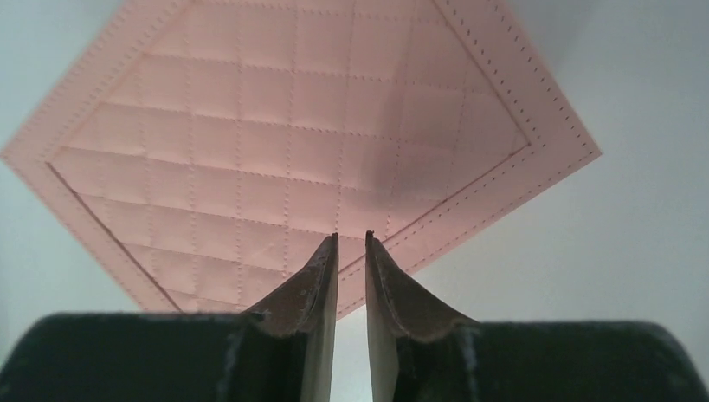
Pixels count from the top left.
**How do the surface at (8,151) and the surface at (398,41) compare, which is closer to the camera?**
The surface at (398,41)

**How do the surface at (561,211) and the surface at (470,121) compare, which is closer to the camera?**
The surface at (470,121)

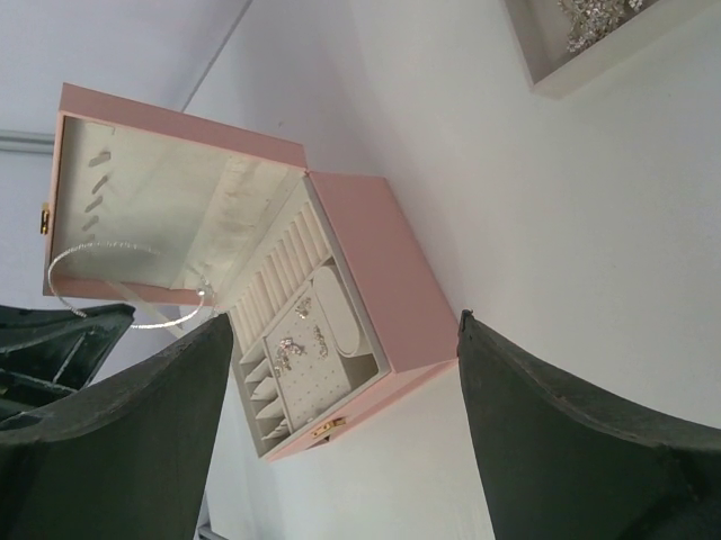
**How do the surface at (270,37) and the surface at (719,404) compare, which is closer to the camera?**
The surface at (719,404)

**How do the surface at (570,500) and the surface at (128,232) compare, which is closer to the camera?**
The surface at (570,500)

